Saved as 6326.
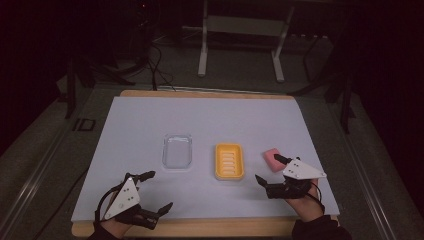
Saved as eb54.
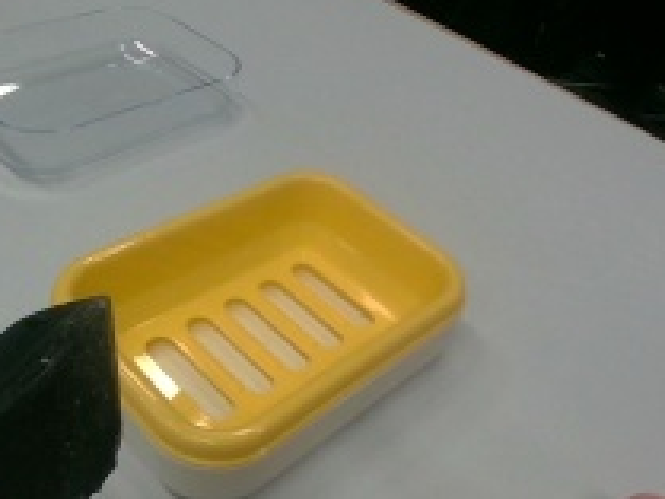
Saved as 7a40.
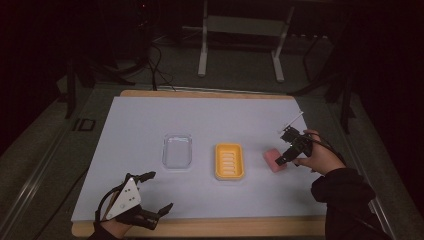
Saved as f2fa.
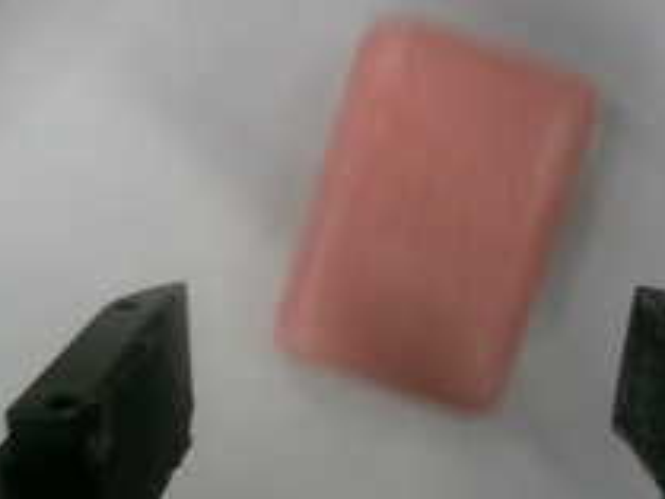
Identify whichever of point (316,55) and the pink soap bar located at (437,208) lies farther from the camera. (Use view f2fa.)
point (316,55)
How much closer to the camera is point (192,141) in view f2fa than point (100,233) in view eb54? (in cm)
12.0 centimeters
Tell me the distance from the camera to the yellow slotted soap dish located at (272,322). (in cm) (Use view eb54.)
25.8 centimeters
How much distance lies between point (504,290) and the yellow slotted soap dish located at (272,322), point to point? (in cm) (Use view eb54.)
11.5 centimeters
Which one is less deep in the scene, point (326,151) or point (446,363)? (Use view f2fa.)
point (446,363)
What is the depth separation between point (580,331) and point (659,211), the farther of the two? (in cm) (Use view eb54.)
8.8 centimeters
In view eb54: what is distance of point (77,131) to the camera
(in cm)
35.1 centimeters
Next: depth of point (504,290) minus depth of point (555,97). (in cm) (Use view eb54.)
-16.5 centimeters
